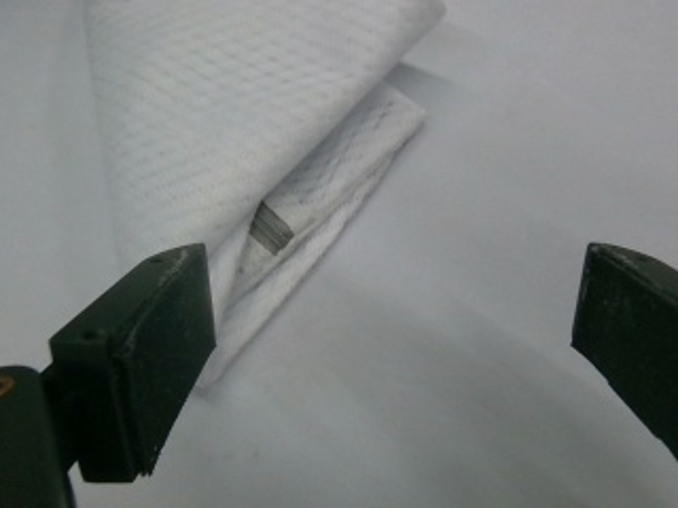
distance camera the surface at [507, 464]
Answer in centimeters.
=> about 10.9 centimeters
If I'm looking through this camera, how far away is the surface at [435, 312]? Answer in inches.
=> about 5.2 inches
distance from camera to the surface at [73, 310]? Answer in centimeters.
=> about 15.0 centimeters
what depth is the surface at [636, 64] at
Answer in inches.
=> about 6.8 inches
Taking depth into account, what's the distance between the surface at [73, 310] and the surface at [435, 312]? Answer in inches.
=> about 4.5 inches
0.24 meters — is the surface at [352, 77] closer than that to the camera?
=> yes
